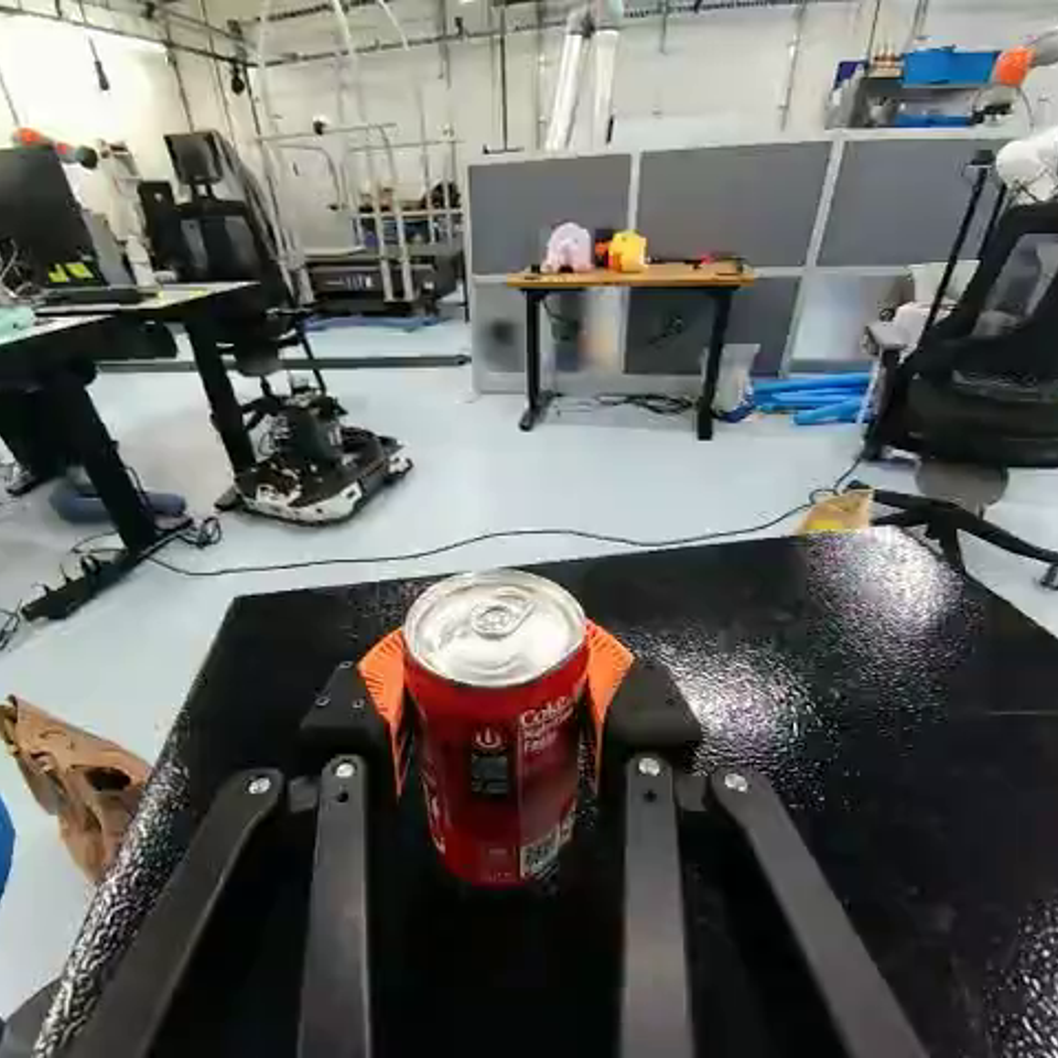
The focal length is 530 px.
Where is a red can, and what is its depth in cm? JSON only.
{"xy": [499, 649], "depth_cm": 14.9}
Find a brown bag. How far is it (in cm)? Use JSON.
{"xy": [87, 781], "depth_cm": 78.3}
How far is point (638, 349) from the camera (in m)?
2.852
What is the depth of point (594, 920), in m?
0.183
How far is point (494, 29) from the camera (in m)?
5.415
